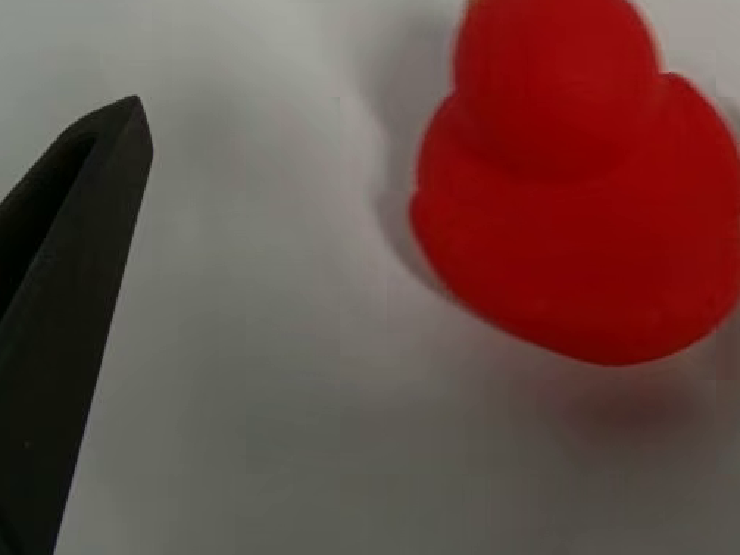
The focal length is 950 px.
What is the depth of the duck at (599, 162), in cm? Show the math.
Actual size ≈ 4.8 cm
Endpoints: (538, 346), (646, 22)
Apparent size = √((646 - 538)² + (346 - 22)²) = 342 px
Distance = focal length · actual size / apparent size = 950 · 4.8 / 342 = 13.3 cm
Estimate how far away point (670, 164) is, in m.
0.13
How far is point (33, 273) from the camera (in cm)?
8.9
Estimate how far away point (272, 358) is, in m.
0.14
